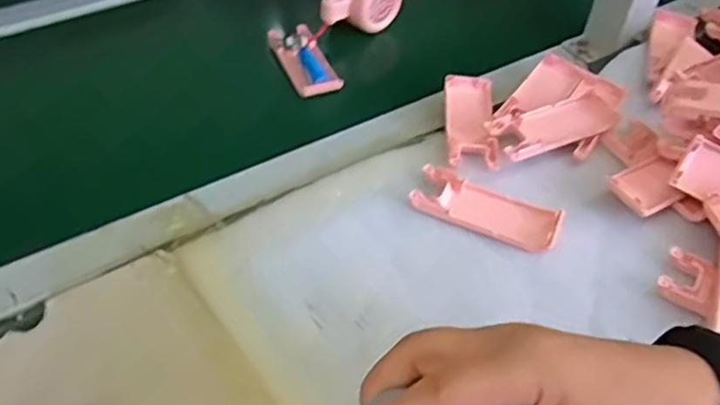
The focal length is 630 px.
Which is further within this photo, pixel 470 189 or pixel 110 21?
pixel 110 21

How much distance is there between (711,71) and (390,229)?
1.136 feet

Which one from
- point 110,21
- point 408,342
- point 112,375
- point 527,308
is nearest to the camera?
point 408,342

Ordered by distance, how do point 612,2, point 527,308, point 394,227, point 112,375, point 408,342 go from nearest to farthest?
point 408,342
point 112,375
point 527,308
point 394,227
point 612,2

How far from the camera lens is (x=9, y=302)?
40.4 centimetres

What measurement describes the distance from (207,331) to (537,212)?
0.247 m

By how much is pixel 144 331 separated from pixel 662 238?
36.1 centimetres

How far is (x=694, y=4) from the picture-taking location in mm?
695

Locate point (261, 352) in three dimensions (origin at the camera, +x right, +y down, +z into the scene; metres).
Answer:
(-0.062, 0.093, 0.389)

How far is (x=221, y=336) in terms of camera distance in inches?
15.62

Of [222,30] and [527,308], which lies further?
[222,30]

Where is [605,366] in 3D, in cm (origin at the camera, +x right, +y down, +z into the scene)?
(9.4, 6.3, 24.6)

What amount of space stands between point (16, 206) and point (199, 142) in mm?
214

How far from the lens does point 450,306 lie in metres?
0.416

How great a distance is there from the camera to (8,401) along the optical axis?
0.358m

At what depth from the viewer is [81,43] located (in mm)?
717

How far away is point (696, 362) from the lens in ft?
0.872

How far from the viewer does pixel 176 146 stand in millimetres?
749

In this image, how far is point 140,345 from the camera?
39.2 centimetres

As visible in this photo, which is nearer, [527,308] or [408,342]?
[408,342]

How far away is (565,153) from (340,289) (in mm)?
218

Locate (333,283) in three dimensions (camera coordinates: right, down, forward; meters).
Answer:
(-0.018, 0.054, 0.423)

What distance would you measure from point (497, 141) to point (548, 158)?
0.041 metres
